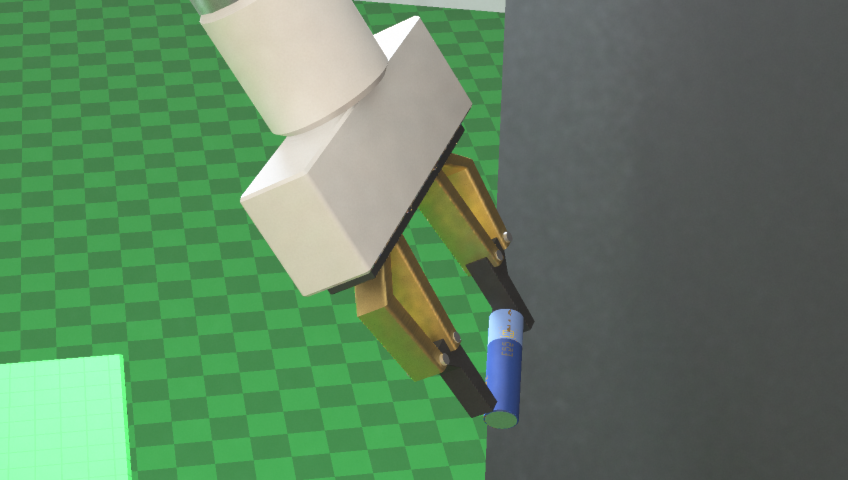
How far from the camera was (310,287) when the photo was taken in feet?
2.311

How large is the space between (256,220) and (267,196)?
0.039 ft

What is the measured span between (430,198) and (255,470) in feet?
5.105

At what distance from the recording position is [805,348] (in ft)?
2.019

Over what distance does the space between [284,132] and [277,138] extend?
2.290 meters

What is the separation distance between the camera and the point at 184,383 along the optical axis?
2441 mm

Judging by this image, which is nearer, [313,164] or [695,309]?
[313,164]

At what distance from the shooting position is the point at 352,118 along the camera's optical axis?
716 mm

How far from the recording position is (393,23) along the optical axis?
11.075 ft

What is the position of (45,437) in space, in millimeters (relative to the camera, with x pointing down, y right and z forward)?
(105, -202, 1025)

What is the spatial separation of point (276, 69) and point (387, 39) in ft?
0.266

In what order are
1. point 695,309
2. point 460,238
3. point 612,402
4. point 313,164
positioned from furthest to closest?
point 612,402
point 460,238
point 695,309
point 313,164

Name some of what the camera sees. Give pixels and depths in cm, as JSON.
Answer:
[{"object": "battery", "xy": [504, 367], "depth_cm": 77.4}]

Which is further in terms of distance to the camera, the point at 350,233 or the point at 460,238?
the point at 460,238

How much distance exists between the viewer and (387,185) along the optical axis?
0.722m

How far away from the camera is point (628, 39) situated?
0.796 m

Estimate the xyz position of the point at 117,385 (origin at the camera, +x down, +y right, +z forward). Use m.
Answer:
(0.081, -0.170, 1.066)

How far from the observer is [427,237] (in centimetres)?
275.8
